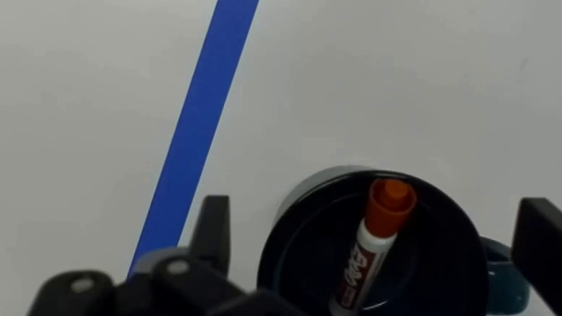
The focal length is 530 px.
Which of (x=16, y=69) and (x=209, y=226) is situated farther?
(x=16, y=69)

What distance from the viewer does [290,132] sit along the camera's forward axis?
32.1 centimetres

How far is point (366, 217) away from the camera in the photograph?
0.764 ft

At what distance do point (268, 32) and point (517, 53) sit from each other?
147 millimetres

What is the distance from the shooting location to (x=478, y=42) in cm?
31.6

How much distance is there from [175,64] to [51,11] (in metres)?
0.082

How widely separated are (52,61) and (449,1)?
0.785ft

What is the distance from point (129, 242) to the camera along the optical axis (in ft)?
1.075

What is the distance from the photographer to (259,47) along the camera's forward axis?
317 mm

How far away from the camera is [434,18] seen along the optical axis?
315mm

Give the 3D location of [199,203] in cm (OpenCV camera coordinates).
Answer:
(-5.0, 2.8, 32.5)

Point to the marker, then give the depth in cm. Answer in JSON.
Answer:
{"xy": [365, 252], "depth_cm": 24.8}

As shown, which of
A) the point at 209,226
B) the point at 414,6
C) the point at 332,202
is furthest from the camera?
the point at 414,6

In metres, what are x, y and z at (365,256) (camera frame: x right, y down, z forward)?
(0.039, 0.047, 0.251)

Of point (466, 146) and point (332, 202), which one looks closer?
point (332, 202)

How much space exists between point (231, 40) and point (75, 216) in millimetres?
145

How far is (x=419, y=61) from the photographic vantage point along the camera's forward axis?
0.317 meters

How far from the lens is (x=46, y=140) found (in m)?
0.323
